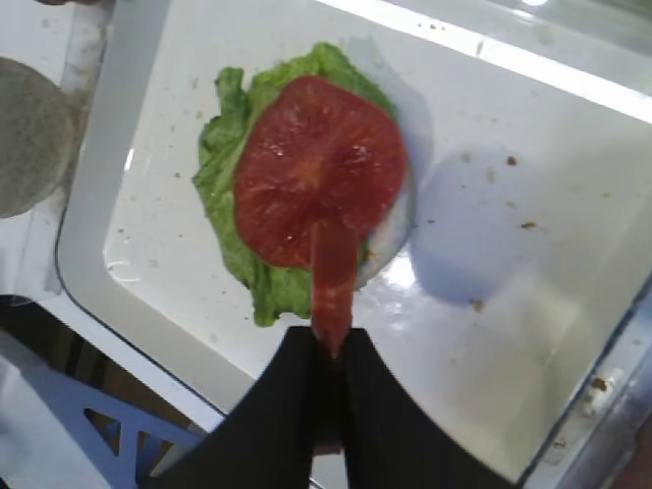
the red tomato slice at (324, 157) - width ... 6.2 centimetres.
depth to the red tomato slice at (324, 157) ... 19.6 centimetres.
